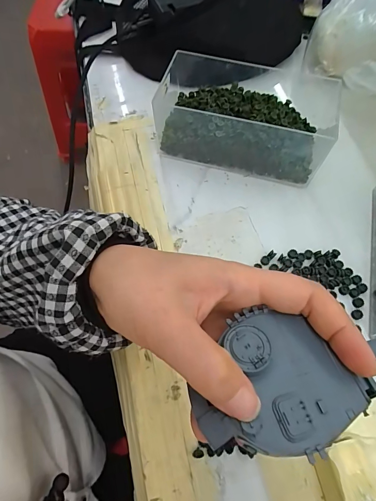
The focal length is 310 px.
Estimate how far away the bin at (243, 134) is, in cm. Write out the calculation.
Edges: (153, 98), (338, 139)
Actual span ≈ 20.9 cm
Span in pixels = √((338 - 153)² + (139 - 98)²) = 189 px
Distance = focal length · actual span / span in pixels = 310 · 20.9 / 189 = 34.3 cm
